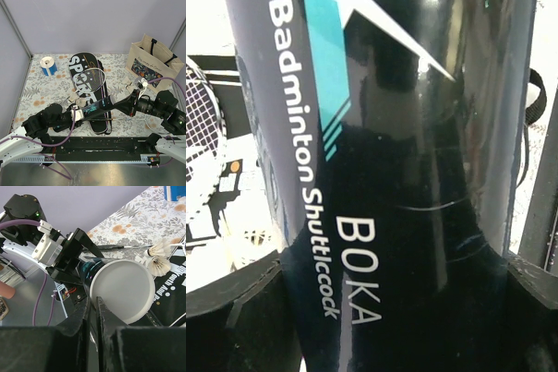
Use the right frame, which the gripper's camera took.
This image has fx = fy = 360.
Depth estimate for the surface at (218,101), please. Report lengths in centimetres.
40.2 cm.
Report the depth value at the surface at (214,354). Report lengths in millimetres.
67 mm.
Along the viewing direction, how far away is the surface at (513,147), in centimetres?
7.7 cm.
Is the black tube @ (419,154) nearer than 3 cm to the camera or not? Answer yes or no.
No.
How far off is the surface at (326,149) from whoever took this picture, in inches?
2.7 in.
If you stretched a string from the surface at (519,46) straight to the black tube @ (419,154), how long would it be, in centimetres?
2.9 cm.
